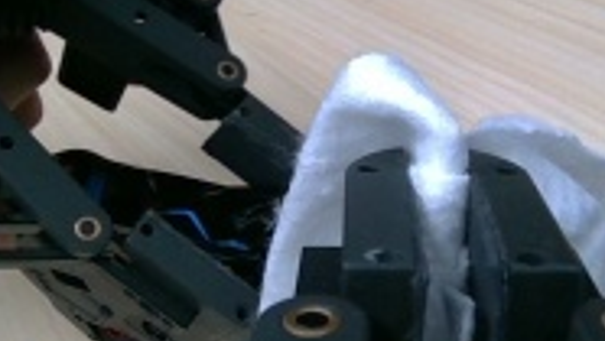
From the lens, the point at 209,76 is about seventeen centimetres away.
The camera depth at the point at 443,60 is twenty-nine centimetres.
Measured in 3D, the distance from the point at 443,60 to the point at 570,14 is six centimetres.
From the lens, the point at 404,329 is about seven centimetres away.
Of the pair the point at 570,14 and the point at 395,144, the one farther out is the point at 570,14.
Along the camera's viewing axis, the point at 14,154 is fifteen centimetres out.
